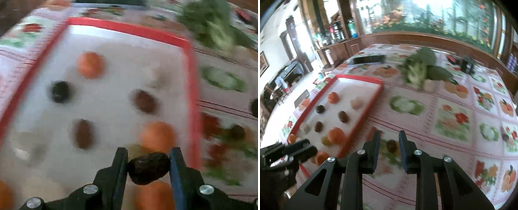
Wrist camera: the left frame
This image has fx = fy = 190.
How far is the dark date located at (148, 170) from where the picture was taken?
11.1 centimetres or so.

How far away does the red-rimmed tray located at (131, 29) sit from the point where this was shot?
Roughly 28.6 centimetres.

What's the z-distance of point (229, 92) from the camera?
Its depth is about 26.1 centimetres.

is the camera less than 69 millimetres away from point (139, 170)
No

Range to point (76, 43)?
Close to 28.3 centimetres.

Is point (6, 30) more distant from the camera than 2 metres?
No

